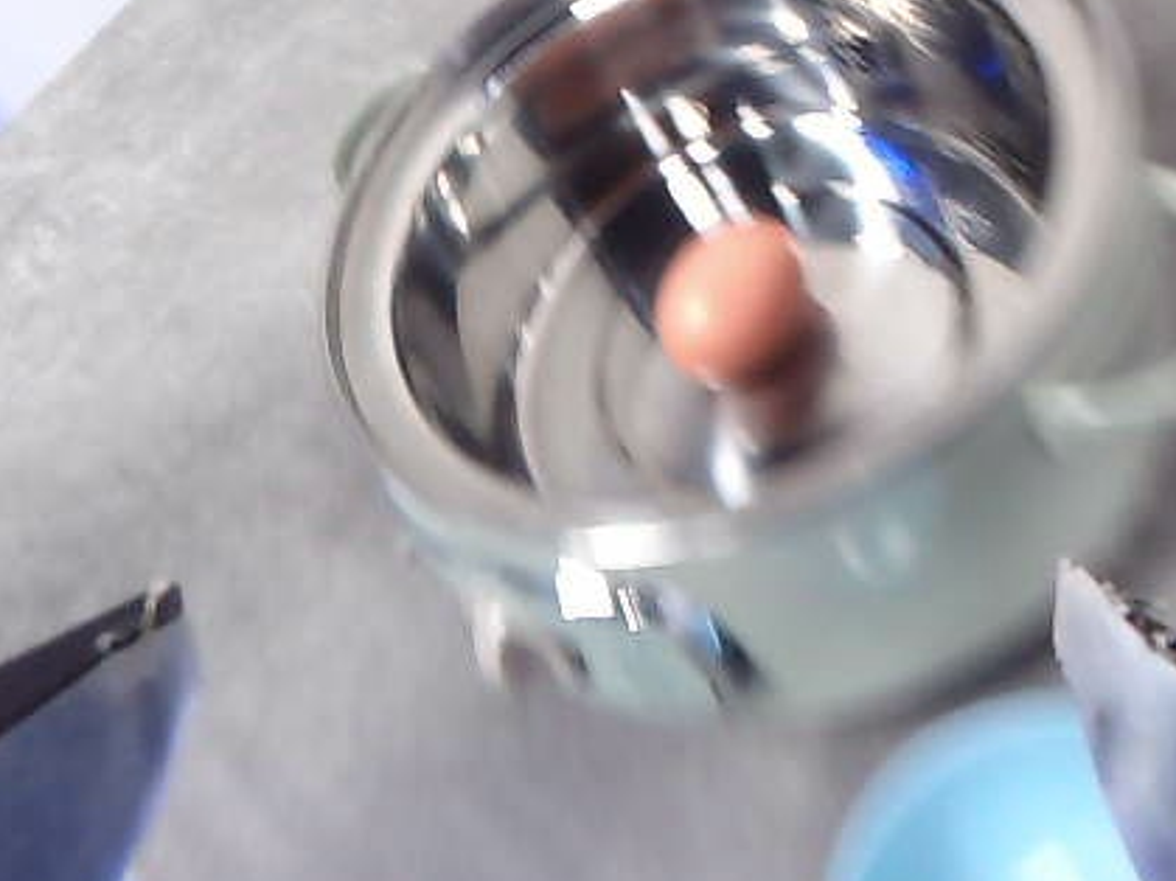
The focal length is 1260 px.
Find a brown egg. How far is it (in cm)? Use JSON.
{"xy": [733, 301], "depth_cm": 39.2}
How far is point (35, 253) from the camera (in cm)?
69.7
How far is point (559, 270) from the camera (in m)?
0.441
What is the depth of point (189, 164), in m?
0.691
